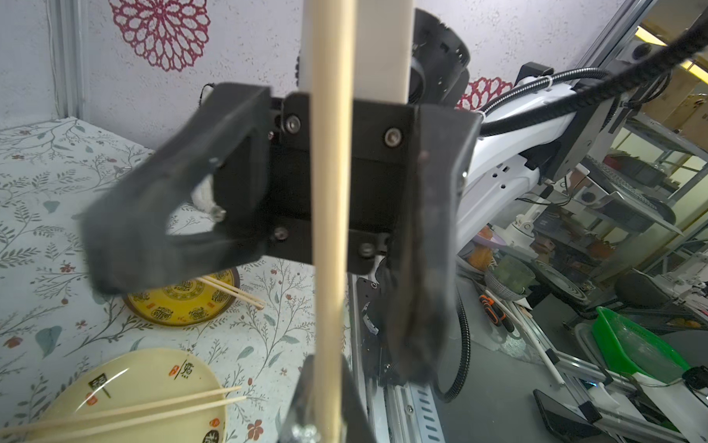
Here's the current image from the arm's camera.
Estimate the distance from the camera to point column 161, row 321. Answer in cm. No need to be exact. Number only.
31
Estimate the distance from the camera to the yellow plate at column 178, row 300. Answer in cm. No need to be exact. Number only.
34
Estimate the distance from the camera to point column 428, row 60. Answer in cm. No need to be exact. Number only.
17
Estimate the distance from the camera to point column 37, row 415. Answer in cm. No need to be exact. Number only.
21
